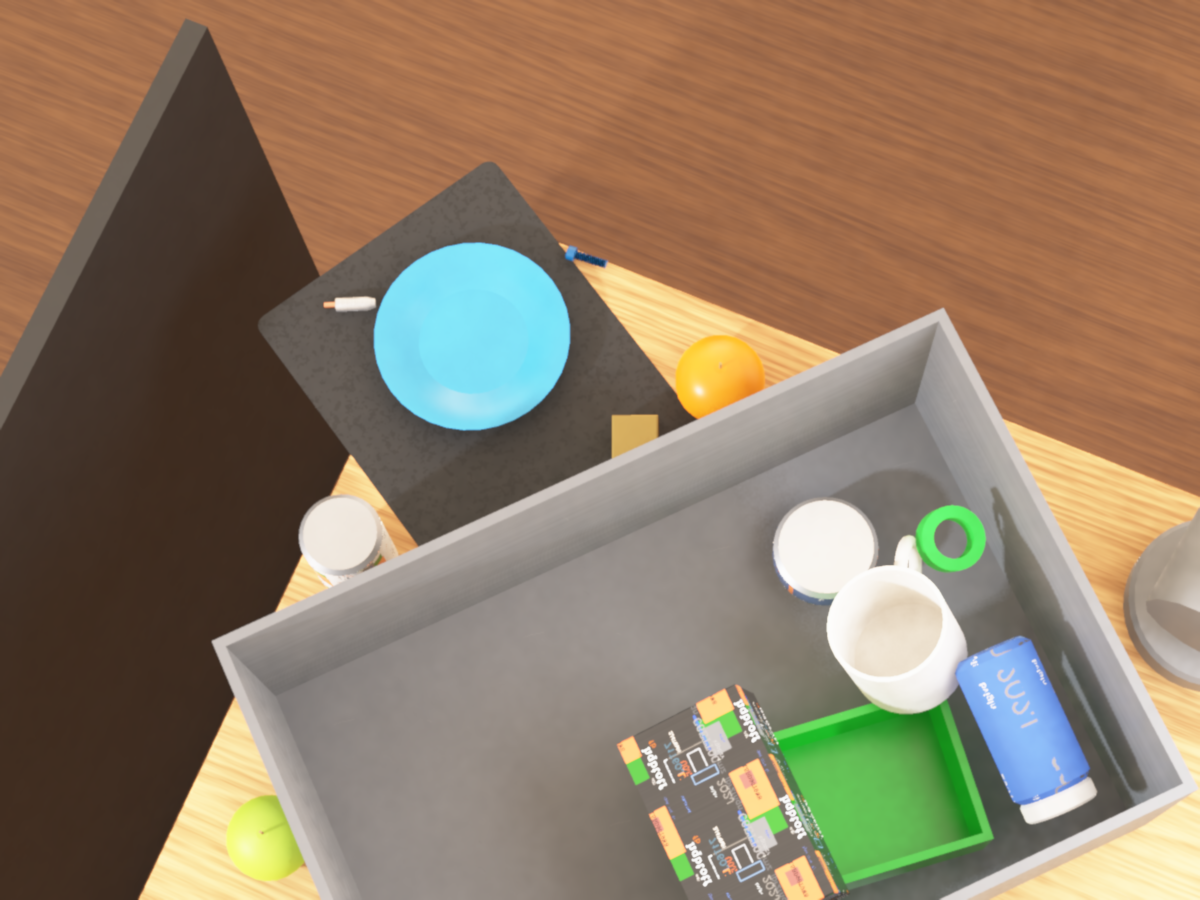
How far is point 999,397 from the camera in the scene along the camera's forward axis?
2.987 meters

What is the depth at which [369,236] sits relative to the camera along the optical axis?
3077 mm

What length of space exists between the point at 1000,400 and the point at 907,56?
46.8 centimetres

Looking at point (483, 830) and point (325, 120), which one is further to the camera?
point (325, 120)

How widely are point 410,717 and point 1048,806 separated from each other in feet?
1.709

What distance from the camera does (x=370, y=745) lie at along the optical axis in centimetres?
199.1

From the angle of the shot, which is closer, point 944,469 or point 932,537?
point 932,537

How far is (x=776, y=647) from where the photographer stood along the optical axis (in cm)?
199.9

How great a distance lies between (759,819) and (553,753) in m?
0.227

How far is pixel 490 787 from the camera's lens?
1978mm

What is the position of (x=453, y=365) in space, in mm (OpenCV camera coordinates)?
(-124, -72, 2073)

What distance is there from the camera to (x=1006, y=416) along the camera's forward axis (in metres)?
2.980

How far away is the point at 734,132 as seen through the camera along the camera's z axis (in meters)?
3.094

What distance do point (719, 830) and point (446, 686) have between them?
0.954 feet

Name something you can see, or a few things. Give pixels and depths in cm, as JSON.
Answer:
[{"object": "box", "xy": [730, 805], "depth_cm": 182.9}, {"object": "mug", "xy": [897, 635], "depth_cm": 191.8}]

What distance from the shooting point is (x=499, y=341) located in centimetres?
207.7

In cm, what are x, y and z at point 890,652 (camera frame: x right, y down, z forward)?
(22.8, 15.9, 191.5)

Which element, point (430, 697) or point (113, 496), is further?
point (113, 496)
